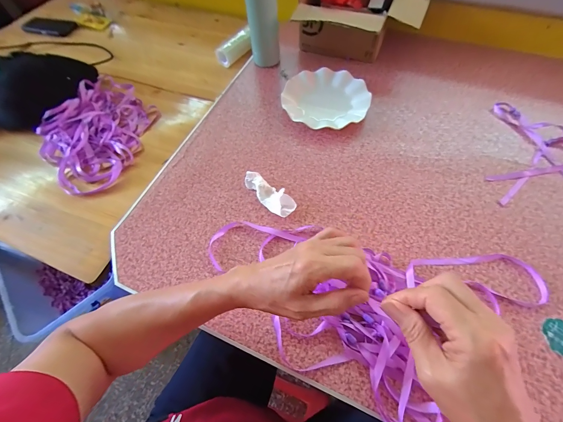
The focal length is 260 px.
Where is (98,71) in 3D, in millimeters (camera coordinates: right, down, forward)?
(-440, -336, 633)

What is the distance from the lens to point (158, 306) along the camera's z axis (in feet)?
0.961

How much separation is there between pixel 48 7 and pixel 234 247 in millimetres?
1040

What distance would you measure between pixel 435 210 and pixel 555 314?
0.199 meters

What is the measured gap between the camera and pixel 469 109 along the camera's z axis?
0.547 metres

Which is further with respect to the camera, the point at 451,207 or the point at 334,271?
the point at 451,207

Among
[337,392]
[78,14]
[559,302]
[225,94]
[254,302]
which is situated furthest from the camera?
[78,14]

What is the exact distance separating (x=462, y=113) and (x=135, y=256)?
2.236ft

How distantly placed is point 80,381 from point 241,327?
17.9 cm

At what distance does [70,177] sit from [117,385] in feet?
2.732

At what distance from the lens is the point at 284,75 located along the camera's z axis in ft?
2.067

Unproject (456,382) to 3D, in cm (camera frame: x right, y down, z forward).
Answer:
(12.4, 12.2, 18.6)

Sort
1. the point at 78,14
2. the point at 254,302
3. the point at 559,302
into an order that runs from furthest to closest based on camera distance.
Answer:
the point at 78,14 > the point at 559,302 > the point at 254,302

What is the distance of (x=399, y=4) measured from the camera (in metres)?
0.567

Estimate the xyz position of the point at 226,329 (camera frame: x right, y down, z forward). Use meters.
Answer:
(-0.077, 0.165, 0.366)

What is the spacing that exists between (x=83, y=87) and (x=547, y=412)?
36.48 inches

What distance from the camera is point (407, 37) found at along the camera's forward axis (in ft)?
2.275

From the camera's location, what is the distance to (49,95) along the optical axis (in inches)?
25.60

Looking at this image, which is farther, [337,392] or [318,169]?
[318,169]

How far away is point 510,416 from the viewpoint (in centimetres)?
17.3

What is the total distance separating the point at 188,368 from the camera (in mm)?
461

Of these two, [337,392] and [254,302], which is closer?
[254,302]

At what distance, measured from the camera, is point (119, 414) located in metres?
0.922
